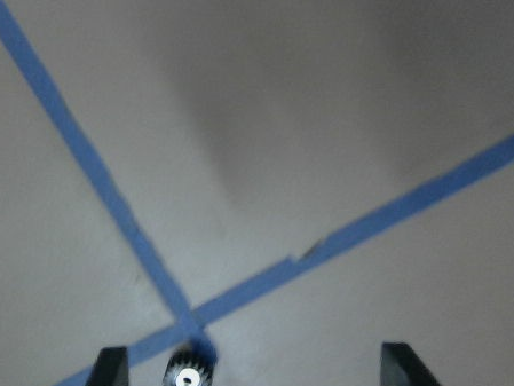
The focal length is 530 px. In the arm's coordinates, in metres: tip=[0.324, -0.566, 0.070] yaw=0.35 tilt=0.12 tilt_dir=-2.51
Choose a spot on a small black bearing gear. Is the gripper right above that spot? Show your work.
Small black bearing gear: at (189, 373)
Going straight down, the gripper lands at: (259, 282)
Offset right in the image ≈ -0.032 m
Offset up in the image ≈ -0.044 m
Image right, in the arm's axes = (cos(yaw), sin(yaw)) = (cos(0.35), sin(0.35)) = (0.939, 0.343)
Image up, in the arm's axes = (-sin(yaw), cos(yaw)) = (-0.343, 0.939)
Move = offset right * image right + offset up * image up = -0.032 * (0.939, 0.343) + (-0.044) * (-0.343, 0.939) = (-0.015, -0.052) m
Goal = tip + move = (0.324, -0.566) + (-0.015, -0.052) = (0.309, -0.618) m
Length of the move = sqrt((-0.015)^2 + (-0.052)^2) = 0.054 m
Lined up (within 0.02 m)? 0.054 >= 0.02, so no
